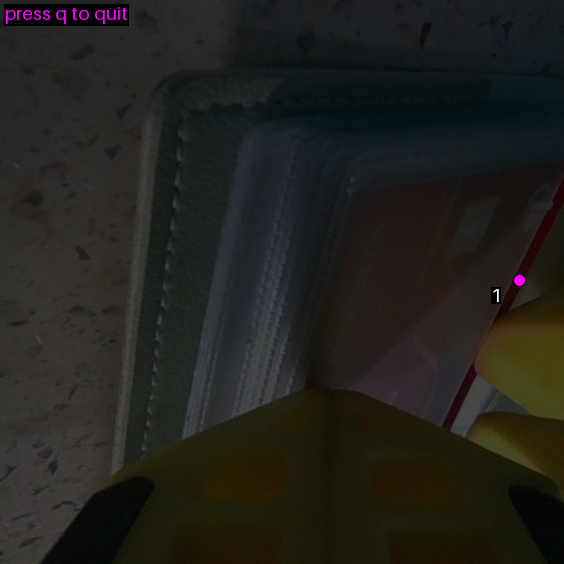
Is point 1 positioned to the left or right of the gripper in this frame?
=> right
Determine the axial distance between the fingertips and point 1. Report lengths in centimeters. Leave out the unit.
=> 3.1
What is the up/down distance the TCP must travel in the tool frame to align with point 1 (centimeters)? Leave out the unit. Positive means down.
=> -0.8
